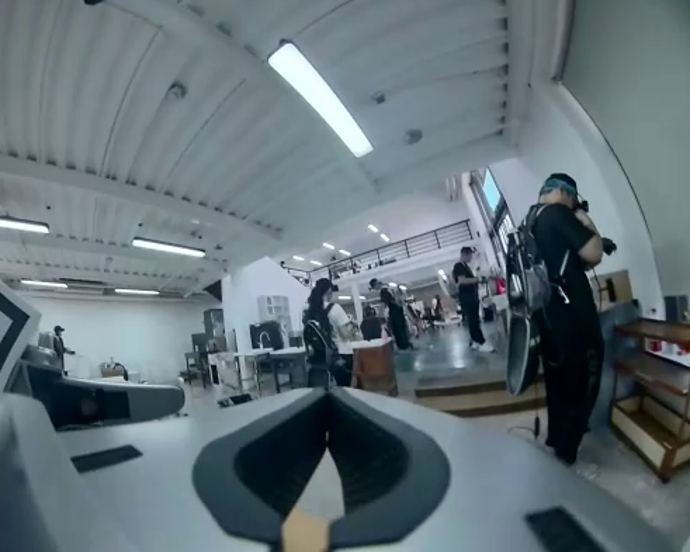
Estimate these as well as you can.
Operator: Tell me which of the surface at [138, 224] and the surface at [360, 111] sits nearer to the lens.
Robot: the surface at [360, 111]
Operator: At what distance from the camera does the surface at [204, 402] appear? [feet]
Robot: roughly 9.3 ft
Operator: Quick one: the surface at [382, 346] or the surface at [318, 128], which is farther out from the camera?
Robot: the surface at [382, 346]
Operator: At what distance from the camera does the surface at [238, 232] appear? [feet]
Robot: roughly 10.6 ft
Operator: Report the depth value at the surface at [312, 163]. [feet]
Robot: roughly 7.4 ft
